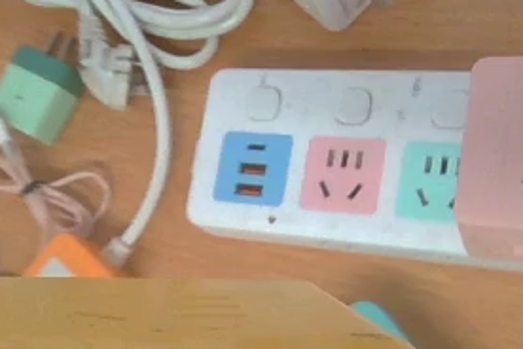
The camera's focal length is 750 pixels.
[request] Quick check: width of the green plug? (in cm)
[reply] 4.5 centimeters
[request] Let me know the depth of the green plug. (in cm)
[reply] 41.4 centimeters
